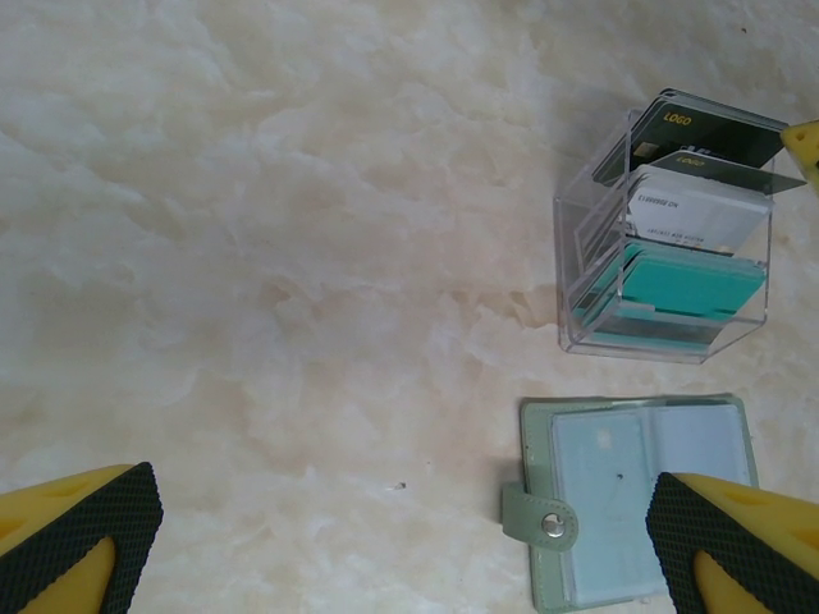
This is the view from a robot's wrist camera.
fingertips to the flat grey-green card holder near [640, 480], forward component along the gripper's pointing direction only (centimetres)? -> 13.9 centimetres.
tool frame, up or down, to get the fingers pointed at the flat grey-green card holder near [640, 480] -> Down.
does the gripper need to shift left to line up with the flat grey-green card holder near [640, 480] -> No.
